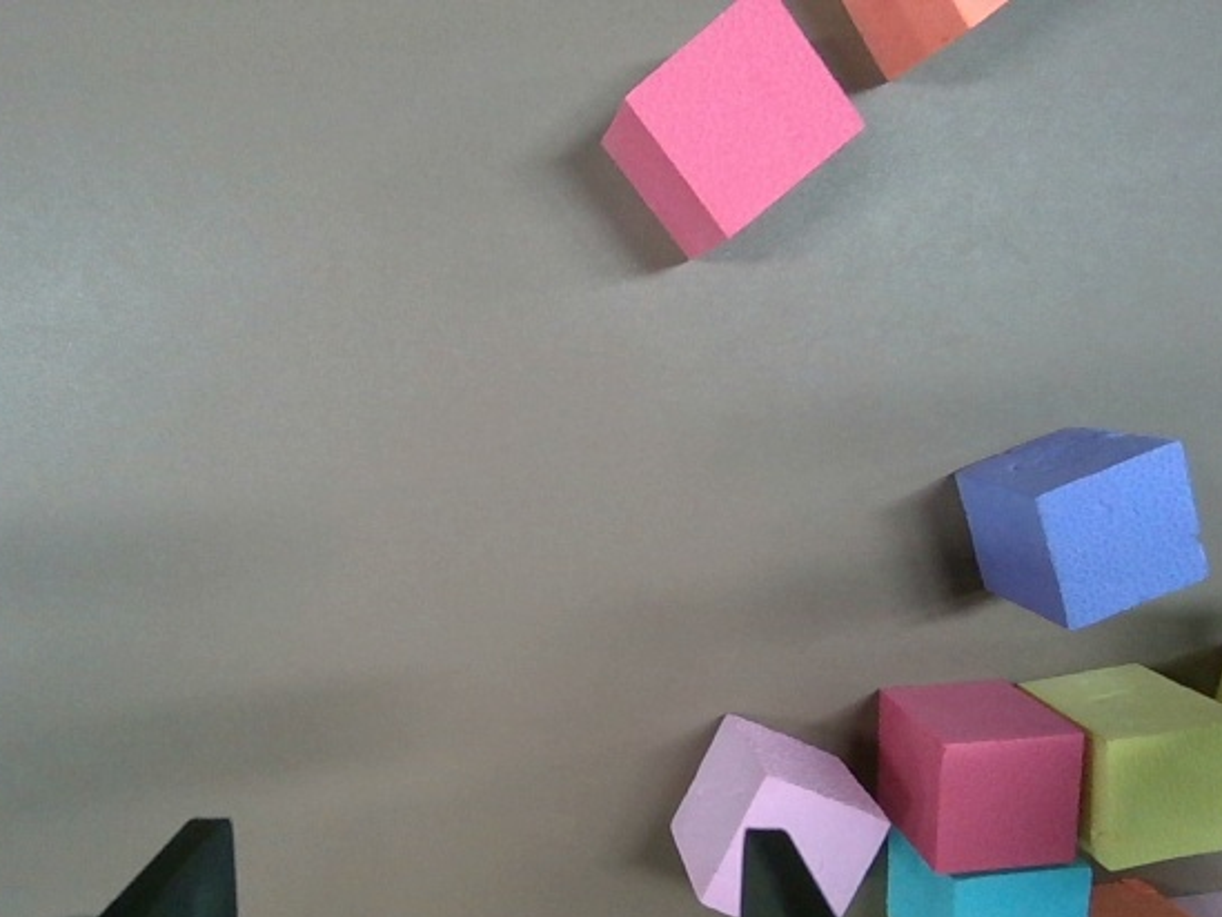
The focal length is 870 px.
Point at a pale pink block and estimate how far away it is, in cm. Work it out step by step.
Pixel: (762, 777)
Opposite edges: (690, 790), (861, 876)
Size in pixels = √((861 - 690)² + (876 - 790)²) = 191 px
Actual size ≈ 7.9 cm
Depth = focal length × actual size / size in pixels = 870 × 7.9 / 191 = 36.0 cm
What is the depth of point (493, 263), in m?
0.352
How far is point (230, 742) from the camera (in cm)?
38.8
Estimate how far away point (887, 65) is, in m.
0.339
